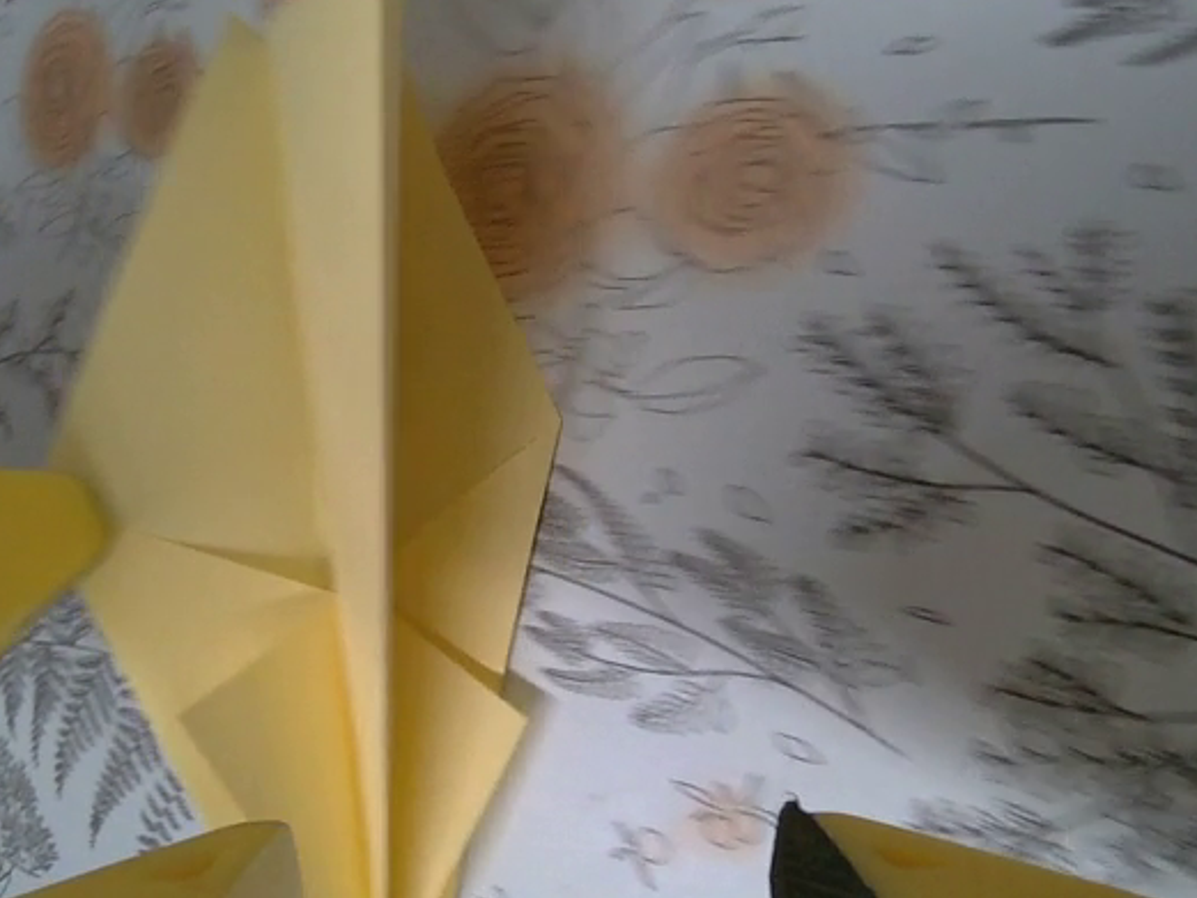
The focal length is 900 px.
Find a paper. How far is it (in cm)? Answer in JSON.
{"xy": [320, 483], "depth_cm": 14.9}
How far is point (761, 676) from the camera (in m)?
0.14
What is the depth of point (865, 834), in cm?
8.3
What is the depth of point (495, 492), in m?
0.15
